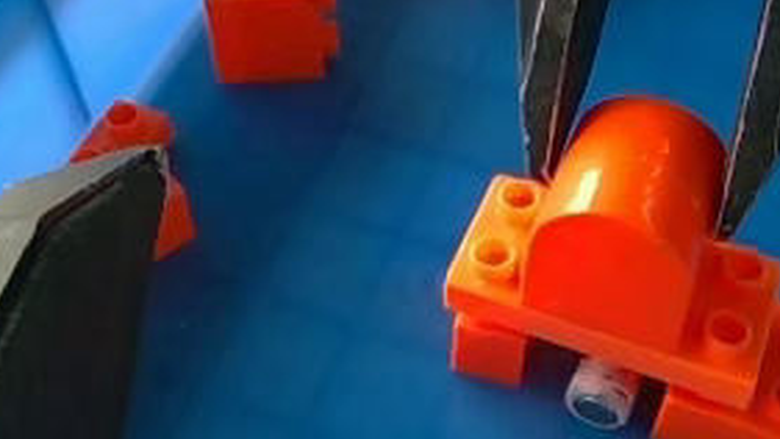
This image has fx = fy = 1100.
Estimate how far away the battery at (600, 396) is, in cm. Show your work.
Physical size ≈ 1.4 cm
Opposite edges: (570, 381), (632, 412)
Apparent size = √((632 - 570)² + (412 - 381)²) = 69 px
Depth = focal length × physical size / apparent size = 1100 × 1.4 / 69 = 22.3 cm
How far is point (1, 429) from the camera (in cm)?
6.5
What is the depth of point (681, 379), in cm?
20.4
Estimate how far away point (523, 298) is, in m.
0.204
